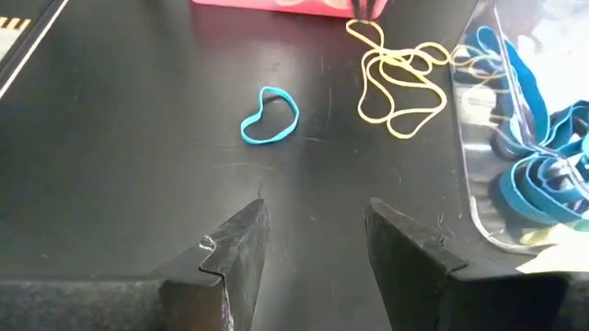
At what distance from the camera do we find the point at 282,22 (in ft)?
1.19

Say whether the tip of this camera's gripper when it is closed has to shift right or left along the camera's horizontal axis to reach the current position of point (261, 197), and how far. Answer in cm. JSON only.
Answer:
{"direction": "left", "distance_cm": 3.7}

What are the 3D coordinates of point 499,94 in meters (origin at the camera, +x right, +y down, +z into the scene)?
(0.212, -0.074, 0.304)

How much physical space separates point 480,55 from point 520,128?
0.284 feet

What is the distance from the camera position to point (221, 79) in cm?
31.6

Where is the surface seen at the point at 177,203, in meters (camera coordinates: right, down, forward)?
(-0.097, 0.032, 0.252)

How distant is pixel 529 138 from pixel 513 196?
6.2 centimetres

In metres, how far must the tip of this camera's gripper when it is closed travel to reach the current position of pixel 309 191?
0.15

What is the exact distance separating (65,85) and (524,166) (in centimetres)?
44.2

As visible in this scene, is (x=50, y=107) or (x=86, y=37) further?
(x=86, y=37)

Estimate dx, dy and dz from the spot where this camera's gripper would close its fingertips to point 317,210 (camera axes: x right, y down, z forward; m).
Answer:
(0.010, 0.019, 0.145)

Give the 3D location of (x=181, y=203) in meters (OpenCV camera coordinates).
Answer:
(-0.094, 0.032, 0.252)

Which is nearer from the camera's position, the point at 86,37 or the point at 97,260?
the point at 97,260

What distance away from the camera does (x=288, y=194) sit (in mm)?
259

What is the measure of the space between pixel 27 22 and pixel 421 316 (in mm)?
484

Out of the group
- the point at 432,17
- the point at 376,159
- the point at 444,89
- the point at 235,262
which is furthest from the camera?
the point at 432,17

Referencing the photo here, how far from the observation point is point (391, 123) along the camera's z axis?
0.977ft

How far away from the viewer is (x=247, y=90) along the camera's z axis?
0.31 metres

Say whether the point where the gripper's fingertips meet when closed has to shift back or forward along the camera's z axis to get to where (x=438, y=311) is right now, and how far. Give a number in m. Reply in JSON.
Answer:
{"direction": "back", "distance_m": 0.046}

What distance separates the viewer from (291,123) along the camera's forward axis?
293 mm

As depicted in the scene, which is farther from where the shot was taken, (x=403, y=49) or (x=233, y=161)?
(x=403, y=49)

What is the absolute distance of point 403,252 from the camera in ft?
0.25

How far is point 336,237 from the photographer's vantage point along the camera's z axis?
0.24 meters

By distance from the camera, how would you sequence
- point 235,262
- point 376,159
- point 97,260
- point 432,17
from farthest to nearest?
point 432,17
point 376,159
point 97,260
point 235,262

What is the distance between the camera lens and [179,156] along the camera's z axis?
10.70 inches

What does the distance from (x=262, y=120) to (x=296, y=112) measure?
3.4 centimetres

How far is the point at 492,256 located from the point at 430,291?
0.736ft
